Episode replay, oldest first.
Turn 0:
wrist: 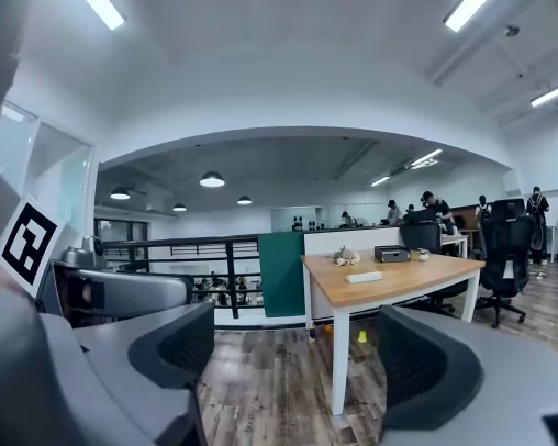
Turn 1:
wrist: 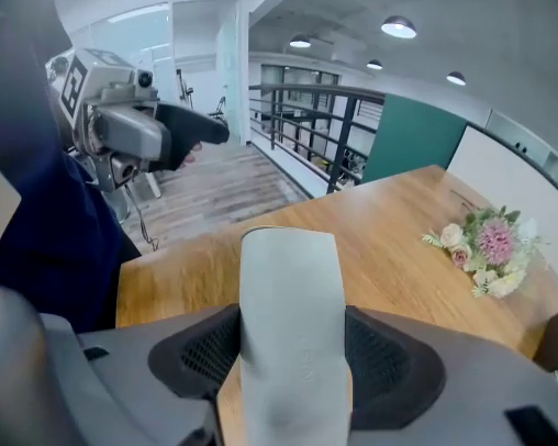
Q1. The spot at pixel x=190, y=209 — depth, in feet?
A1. 5 feet

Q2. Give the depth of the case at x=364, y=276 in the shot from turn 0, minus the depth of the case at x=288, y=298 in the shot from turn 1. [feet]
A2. 2 feet

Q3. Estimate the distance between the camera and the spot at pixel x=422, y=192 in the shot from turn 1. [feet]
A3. 1 foot

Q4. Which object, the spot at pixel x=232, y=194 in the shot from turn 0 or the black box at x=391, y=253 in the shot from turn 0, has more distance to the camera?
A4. The spot at pixel x=232, y=194 in the shot from turn 0

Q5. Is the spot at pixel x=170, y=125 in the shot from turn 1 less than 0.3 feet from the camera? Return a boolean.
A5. False

